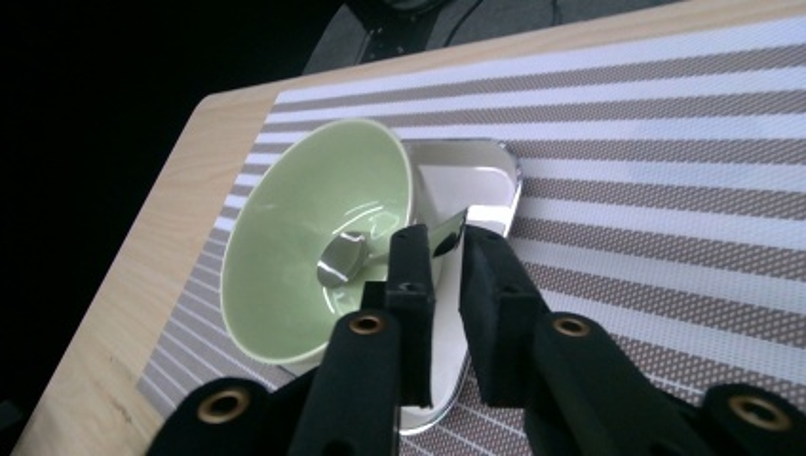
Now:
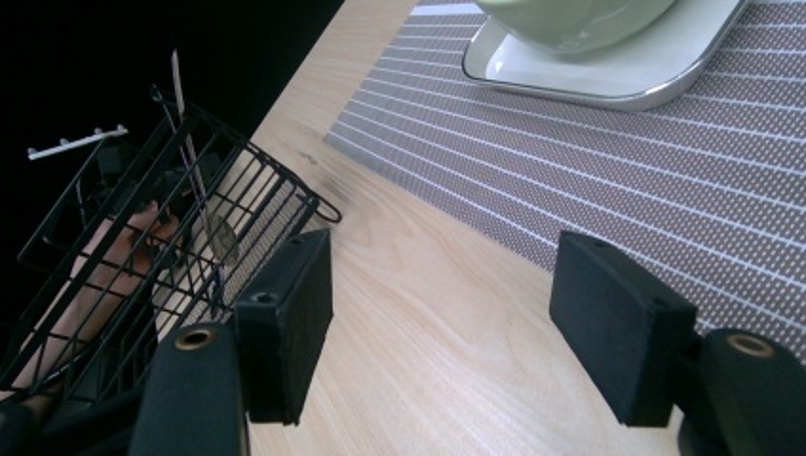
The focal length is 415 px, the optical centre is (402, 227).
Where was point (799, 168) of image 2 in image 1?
out of view
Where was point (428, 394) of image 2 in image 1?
out of view
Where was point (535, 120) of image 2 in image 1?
hidden
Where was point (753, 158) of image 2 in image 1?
out of view
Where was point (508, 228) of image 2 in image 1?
out of view
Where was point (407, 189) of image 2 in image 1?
out of view
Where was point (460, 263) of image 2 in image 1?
out of view
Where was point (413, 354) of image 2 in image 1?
out of view
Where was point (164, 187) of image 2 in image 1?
out of view
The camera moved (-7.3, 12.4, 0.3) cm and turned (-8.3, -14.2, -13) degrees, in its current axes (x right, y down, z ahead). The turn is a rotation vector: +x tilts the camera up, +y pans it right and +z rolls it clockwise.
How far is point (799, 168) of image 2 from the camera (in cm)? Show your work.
In image 1: out of view, so can't triangulate
Depth ≈ 14.9 cm
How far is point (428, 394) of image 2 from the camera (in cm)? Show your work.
In image 1: out of view, so can't triangulate
Depth ≈ 20.7 cm
